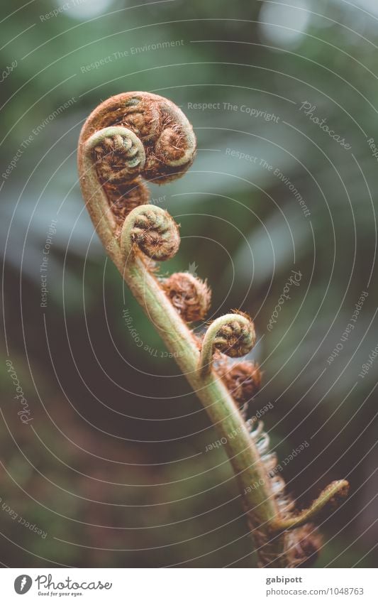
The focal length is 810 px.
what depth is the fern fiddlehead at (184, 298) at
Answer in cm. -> 29.5cm, roughly.
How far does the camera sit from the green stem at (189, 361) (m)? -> Roughly 0.270m from the viewpoint.
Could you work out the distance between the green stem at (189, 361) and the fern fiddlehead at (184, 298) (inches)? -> Close to 1.3in.
